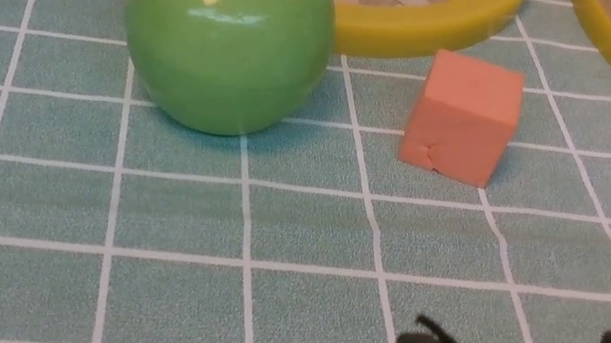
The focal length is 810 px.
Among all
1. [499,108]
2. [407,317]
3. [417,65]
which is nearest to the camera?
[407,317]

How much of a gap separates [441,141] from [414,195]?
0.02 metres

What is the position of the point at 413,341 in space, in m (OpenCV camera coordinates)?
(0.015, 0.023, 0.113)

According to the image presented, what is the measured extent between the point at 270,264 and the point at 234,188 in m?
0.04

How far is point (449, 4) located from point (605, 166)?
102 millimetres

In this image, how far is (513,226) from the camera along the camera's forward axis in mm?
328

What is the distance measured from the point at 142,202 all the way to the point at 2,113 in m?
0.07

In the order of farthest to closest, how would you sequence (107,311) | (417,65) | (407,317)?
(417,65)
(407,317)
(107,311)

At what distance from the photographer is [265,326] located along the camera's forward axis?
264 millimetres

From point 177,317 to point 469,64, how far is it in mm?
160

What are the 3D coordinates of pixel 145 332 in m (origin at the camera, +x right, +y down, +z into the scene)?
(-0.050, 0.051, 0.250)

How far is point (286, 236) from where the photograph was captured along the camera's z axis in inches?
11.58

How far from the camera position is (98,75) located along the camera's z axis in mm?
332

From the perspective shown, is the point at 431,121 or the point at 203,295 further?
the point at 431,121

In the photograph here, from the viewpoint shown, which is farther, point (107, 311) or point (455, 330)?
point (455, 330)

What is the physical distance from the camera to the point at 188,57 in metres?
0.28

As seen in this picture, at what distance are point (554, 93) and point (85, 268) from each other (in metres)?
0.24

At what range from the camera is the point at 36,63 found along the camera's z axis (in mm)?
328

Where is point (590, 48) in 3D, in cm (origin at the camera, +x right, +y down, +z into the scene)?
(14.3, -6.2, 43.6)

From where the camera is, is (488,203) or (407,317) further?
(488,203)

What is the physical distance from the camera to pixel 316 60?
305 millimetres

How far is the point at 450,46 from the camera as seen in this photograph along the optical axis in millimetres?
400

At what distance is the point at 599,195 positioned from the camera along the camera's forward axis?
0.35m
